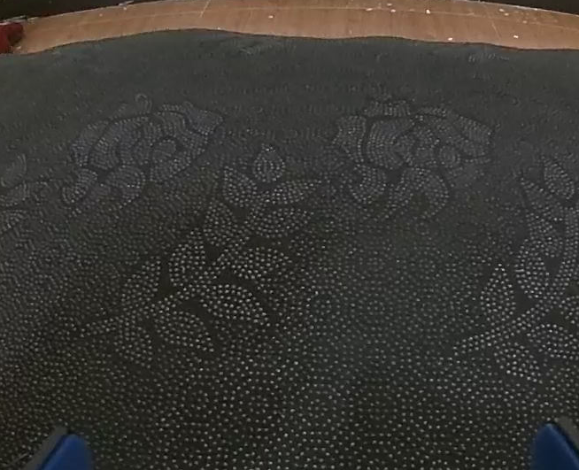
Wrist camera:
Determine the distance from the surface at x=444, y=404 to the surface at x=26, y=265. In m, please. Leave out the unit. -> 0.215
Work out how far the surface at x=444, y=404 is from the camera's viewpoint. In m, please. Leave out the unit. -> 0.200
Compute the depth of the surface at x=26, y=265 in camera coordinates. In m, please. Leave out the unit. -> 0.261
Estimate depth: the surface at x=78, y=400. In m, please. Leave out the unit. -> 0.209
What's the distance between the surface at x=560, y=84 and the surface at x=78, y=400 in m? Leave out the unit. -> 0.365
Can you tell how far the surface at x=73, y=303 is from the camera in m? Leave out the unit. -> 0.244
